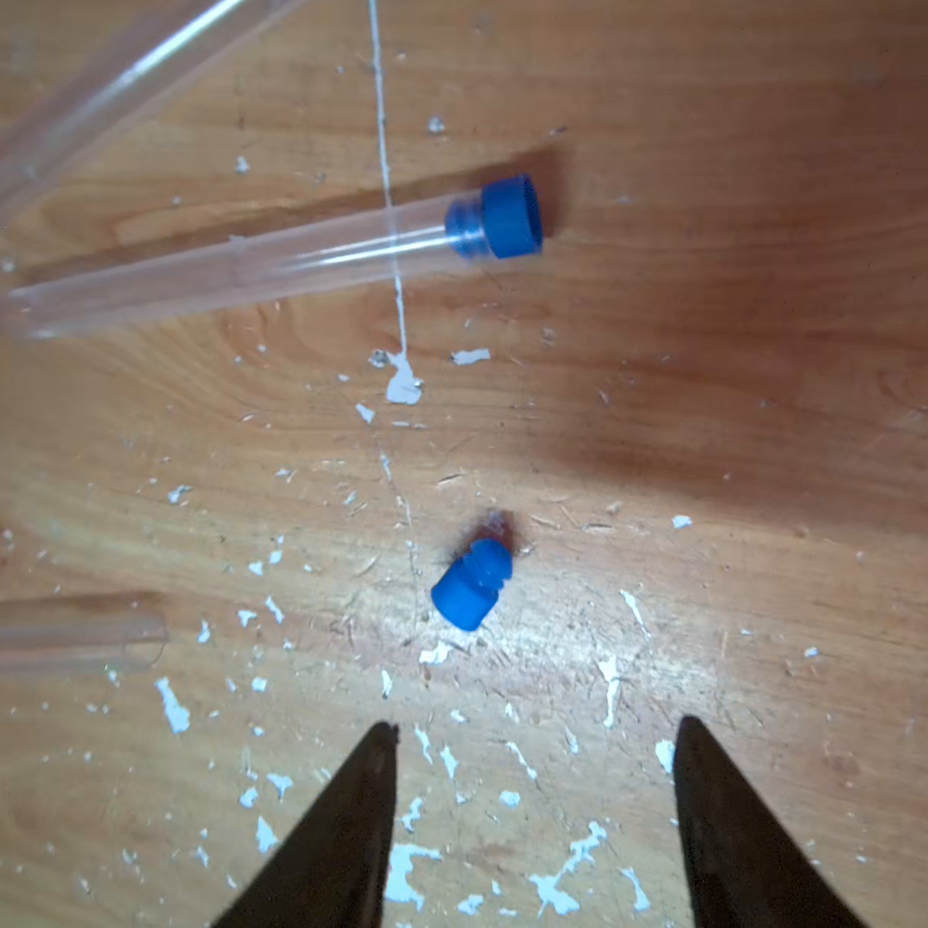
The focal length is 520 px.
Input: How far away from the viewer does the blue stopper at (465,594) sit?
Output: 0.136 m
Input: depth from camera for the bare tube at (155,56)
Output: 0.138 m
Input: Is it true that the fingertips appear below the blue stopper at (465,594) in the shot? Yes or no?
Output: yes
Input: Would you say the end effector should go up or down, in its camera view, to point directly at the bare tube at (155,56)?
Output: up
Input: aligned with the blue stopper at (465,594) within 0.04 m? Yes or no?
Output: yes
